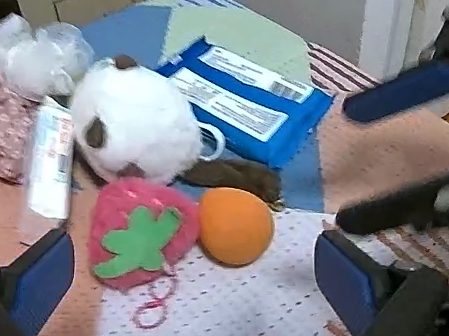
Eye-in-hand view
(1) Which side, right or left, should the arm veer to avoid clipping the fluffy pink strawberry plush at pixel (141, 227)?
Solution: right
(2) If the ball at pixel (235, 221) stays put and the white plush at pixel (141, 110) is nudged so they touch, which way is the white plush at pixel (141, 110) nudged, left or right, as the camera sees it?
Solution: right
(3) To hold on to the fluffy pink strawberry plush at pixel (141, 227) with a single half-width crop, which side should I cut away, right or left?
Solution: right
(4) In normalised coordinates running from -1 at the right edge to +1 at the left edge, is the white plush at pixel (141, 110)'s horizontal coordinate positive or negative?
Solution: positive
